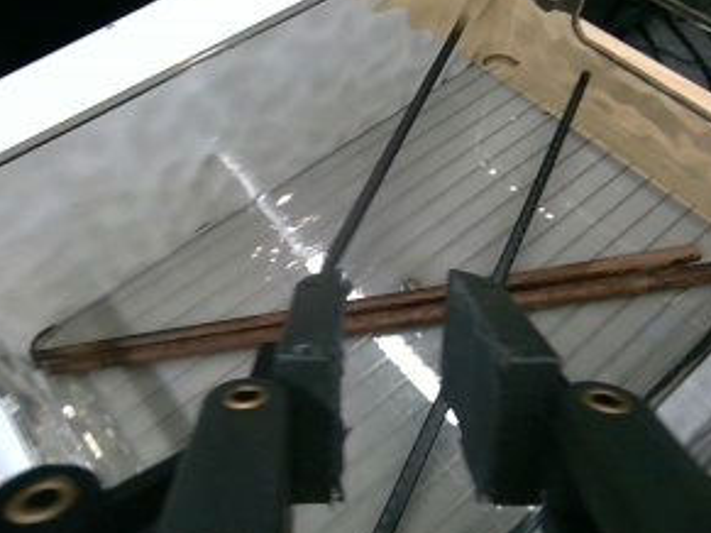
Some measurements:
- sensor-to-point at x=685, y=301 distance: 197 mm
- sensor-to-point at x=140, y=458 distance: 176 mm
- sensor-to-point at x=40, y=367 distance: 189 mm
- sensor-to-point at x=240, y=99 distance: 188 mm
